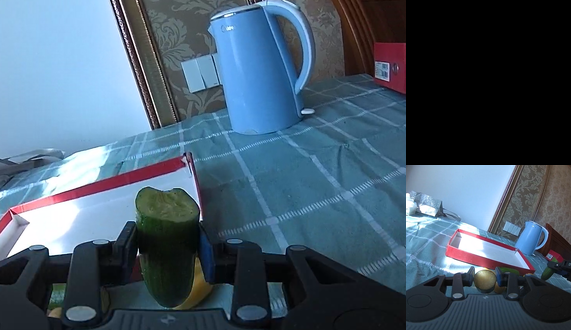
Can you tell me whether pixel <195, 293> or the blue kettle @ <259, 71> is closer to the camera? Tell me briefly. I'd say pixel <195, 293>.
Can you tell me whether pixel <297, 54> or pixel <222, 193> is closer to the camera? Tell me briefly. I'd say pixel <222, 193>.
Can you tell me whether pixel <119, 171> or pixel <94, 38> is closer to the camera? Tell me briefly. I'd say pixel <119, 171>.
Can you tell me whether pixel <340, 83> or pixel <368, 97> is closer to the camera? Tell me briefly. I'd say pixel <368, 97>.
Please compute the straight-line distance between pixel <195, 293> and the blue kettle @ <259, 71>. Tell me briefly. approx 39.4cm
Say how far pixel <94, 38> is from pixel <119, 171>. Tell me briefly. Looks like 45.5cm.
